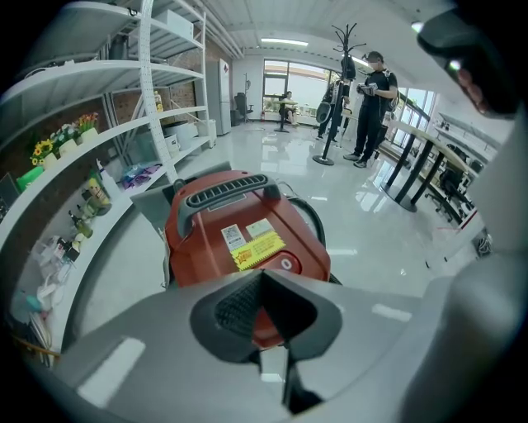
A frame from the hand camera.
### I need the length of the unreadable yellow label.
53 mm

### Is the unreadable yellow label more than 40 mm in width? Reply YES or NO.
NO

### What distance separates the unreadable yellow label from the camera?
127 mm

